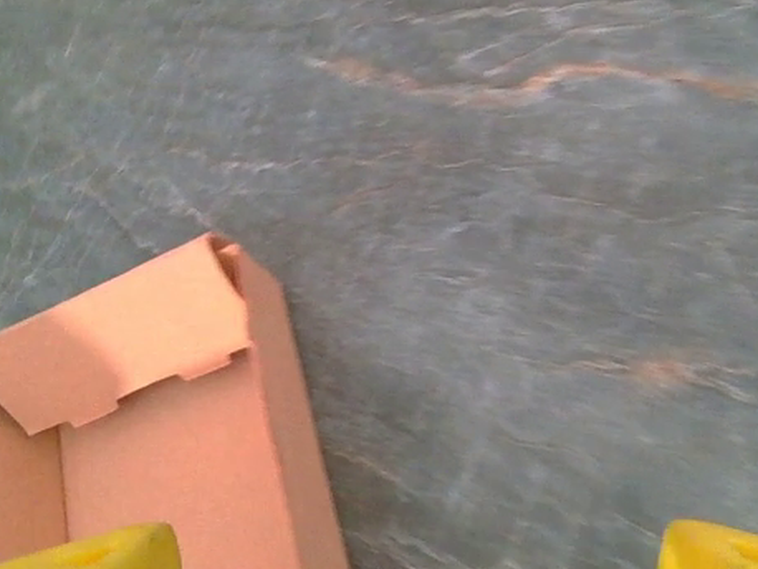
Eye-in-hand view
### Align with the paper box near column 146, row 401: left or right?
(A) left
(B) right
A

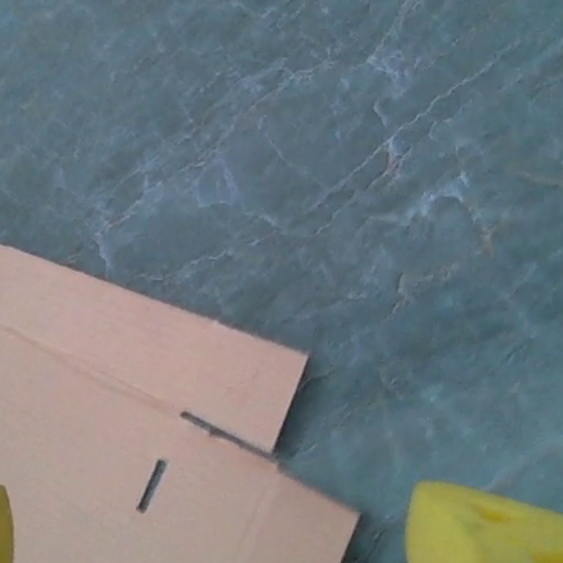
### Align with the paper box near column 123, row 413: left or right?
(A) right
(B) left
B

